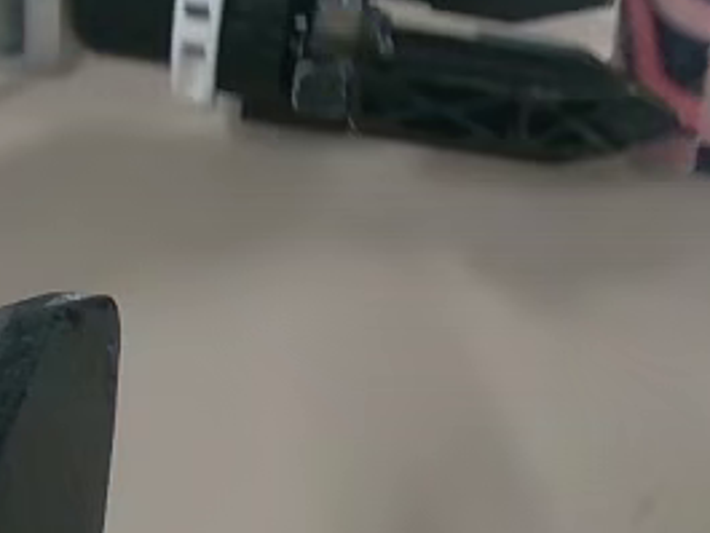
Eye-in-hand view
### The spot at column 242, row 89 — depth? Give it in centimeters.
25.5 cm

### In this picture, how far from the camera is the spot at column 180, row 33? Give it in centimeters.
24.9 cm

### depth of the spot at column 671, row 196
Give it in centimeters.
26.2 cm

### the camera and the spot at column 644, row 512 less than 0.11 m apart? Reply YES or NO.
NO

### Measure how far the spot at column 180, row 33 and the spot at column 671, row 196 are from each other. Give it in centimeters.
12.8 cm

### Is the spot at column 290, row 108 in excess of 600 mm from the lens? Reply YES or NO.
NO

